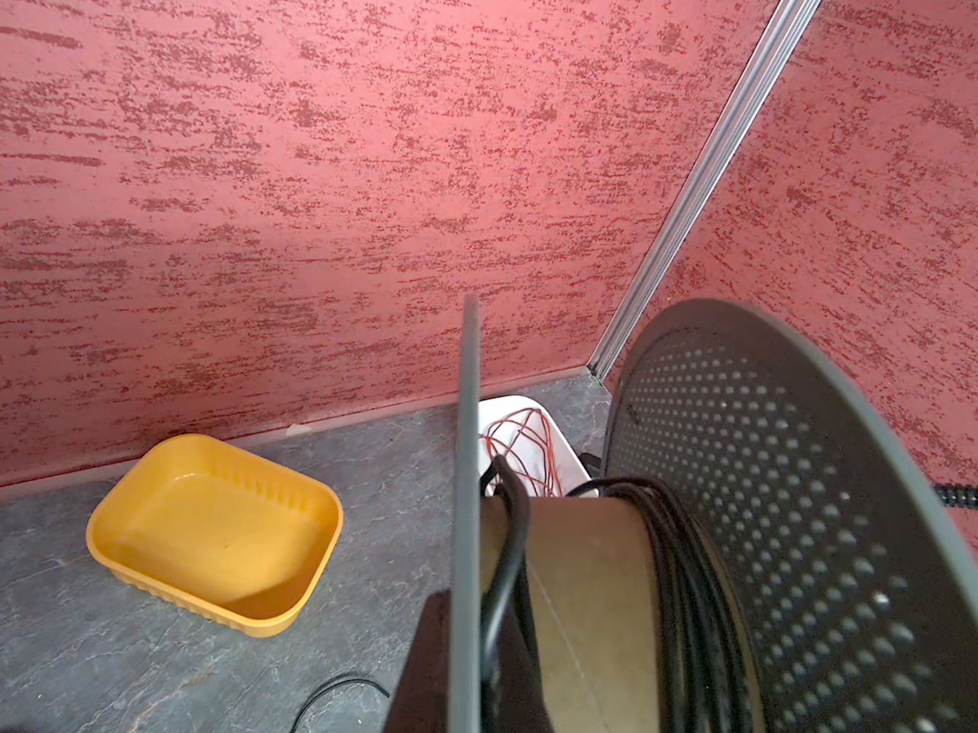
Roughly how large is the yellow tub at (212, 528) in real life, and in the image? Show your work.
True span ≈ 24.7 cm
Edges: (115, 486), (321, 574)
Apparent span = sqrt((321 - 115)^2 + (574 - 486)^2) = 224 px
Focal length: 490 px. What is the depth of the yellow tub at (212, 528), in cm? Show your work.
Depth = focal length * true span / apparent span = 490 * 24.7 / 224 = 54.0 cm
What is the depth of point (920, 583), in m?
0.066
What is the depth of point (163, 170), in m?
0.443
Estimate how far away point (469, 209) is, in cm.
63.1
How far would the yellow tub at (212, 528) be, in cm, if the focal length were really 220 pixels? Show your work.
Depth = focal length * true span / apparent span = 220 * 24.7 / 224 = 24.3 cm
